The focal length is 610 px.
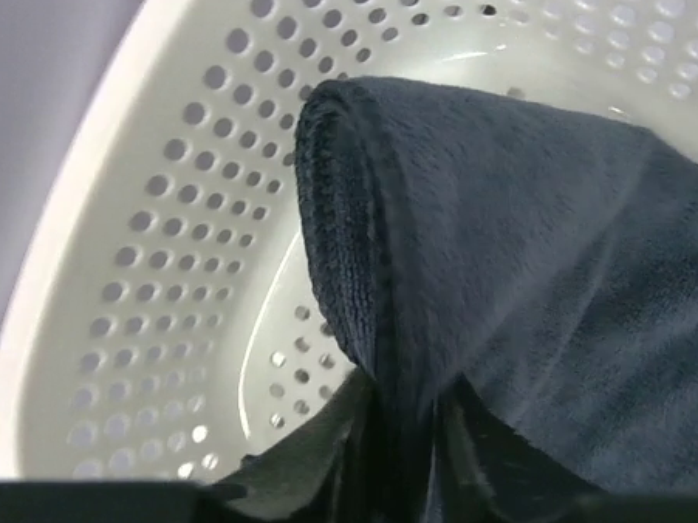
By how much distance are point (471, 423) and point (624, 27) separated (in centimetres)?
12.2

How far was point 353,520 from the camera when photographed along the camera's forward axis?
0.298 feet

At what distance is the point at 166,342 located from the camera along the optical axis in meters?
0.210

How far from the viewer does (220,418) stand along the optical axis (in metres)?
0.236

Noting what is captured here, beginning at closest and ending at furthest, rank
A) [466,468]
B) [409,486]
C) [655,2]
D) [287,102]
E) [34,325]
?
[466,468] → [409,486] → [655,2] → [34,325] → [287,102]

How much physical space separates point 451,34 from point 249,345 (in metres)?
0.133

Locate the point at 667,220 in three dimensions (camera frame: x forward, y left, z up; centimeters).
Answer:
(17.9, -9.9, 1.3)

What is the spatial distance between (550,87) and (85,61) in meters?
0.135

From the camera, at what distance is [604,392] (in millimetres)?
182

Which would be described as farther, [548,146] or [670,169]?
[670,169]

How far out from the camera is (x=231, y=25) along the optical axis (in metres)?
0.165

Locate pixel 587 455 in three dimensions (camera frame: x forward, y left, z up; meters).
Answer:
(0.183, -0.076, -0.062)

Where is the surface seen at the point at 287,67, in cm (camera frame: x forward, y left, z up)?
(18.8, 1.8, 5.8)

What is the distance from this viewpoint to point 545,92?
0.646 ft

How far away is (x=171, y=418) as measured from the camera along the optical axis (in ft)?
0.725

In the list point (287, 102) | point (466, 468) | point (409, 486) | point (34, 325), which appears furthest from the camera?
point (287, 102)

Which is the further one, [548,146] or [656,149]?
[656,149]

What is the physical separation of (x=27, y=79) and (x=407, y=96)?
3.56 inches

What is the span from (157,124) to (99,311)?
57 mm

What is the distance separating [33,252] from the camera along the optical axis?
17.1 centimetres

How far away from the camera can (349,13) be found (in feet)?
0.608

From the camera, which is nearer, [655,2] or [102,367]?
[655,2]

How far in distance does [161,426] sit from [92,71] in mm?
119
